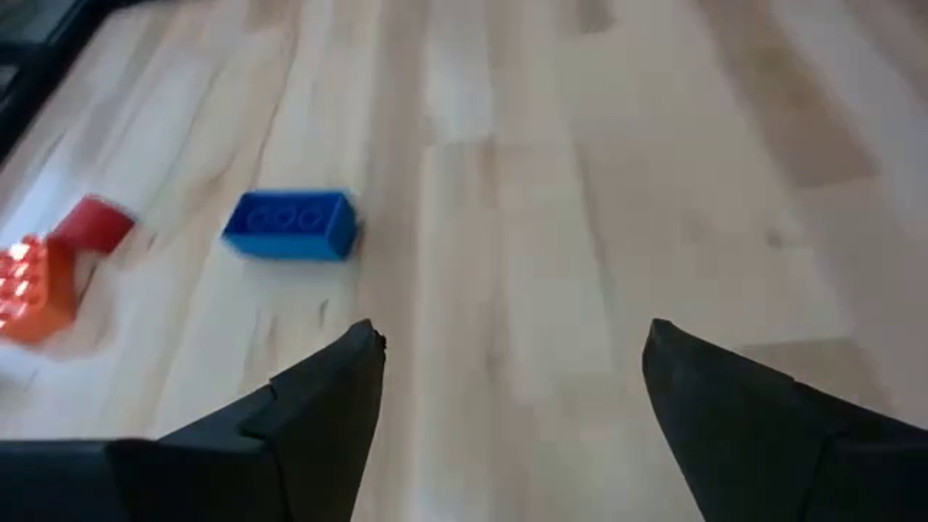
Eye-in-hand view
Consider two statements: the orange block at column 36, row 261 is to the right of the blue brick at column 287, row 224, and the orange block at column 36, row 261 is to the left of the blue brick at column 287, row 224. Which statement holds, the first claim or the second claim?
a) the first claim b) the second claim
=> b
If the photo were mistakenly rotated 180 degrees and then flipped left-to-right, which side of centre would the blue brick at column 287, row 224 be on, right or left?
a) right b) left
=> b
